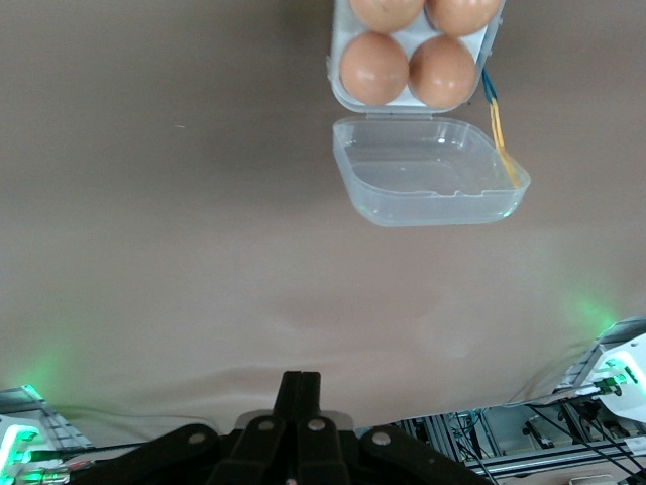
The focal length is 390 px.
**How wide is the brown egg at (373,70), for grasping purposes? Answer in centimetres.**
Close to 4.3 centimetres.

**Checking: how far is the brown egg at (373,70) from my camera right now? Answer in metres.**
The camera is 0.237 metres from the brown egg at (373,70).

